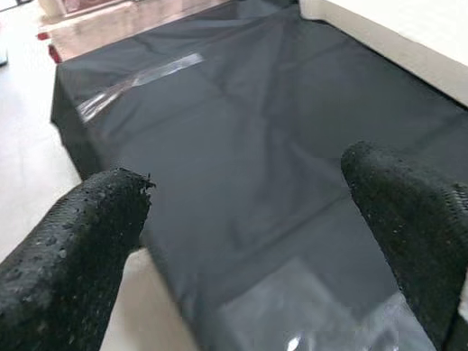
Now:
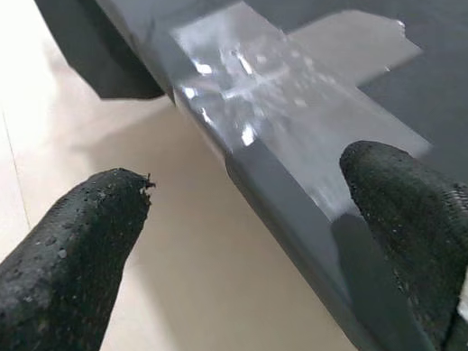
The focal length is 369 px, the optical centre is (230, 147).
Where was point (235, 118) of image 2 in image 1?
[294, 328]
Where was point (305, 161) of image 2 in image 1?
out of view
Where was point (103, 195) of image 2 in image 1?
on the gripper
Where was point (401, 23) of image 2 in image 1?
hidden
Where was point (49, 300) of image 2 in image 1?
on the gripper
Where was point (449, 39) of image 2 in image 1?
out of view
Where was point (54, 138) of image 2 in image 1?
hidden
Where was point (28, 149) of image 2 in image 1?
hidden
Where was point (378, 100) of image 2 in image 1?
hidden
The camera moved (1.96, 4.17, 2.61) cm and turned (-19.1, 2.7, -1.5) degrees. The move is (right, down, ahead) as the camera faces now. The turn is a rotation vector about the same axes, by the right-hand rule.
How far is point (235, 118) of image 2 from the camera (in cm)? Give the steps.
Same point in image 1: (294, 328)
Lens distortion: small
Without the rotation = (294, 328) rotated by (19.1, -2.7, 1.5) degrees = (268, 193)
Parallax in y = 193 - 118 = 75 px
Pixels from centre = 193 - 147 = 46 px
Depth = (focal length * move down - pixels from centre * move ahead) / parallax = (369 * 4.17 - 46 * 2.61) / 75 = (1538.73 - 120.06) / 75 = 1418.67 / 75 = 18.9 cm
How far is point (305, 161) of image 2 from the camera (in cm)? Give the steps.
Same point in image 1: out of view, so can't triangulate
Depth by eye ≈ 16.8 cm
